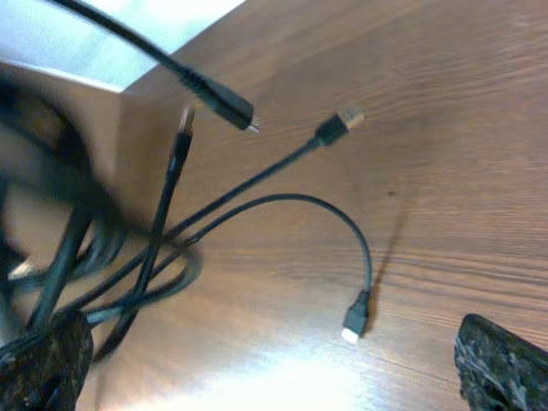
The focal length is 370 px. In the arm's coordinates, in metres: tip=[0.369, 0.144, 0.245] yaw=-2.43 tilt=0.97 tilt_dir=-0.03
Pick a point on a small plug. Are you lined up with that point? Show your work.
Small plug: pixel (357, 314)
Where the gripper would land, going straight down: (535, 294)
Gap right in the picture ≈ -0.153 m
Gap up in the picture ≈ -0.027 m
Picture right, in the arm's axes = (cos(yaw), sin(yaw)) = (cos(-2.43), sin(-2.43)) = (-0.757, -0.653)
Picture up, in the arm's axes = (-sin(yaw), cos(yaw)) = (0.653, -0.757)
Move = gap right × picture right + gap up × picture up = -0.153 × (-0.757, -0.653) + (-0.027) × (0.653, -0.757) = (0.098, 0.120) m
Target = tip + move = (0.369, 0.144) + (0.098, 0.120) = (0.467, 0.264) m
Length of the move = √(0.098² + 0.120²) = 0.155 m
Lined up (within 0.02 m)? 0.155 ≥ 0.02, so no
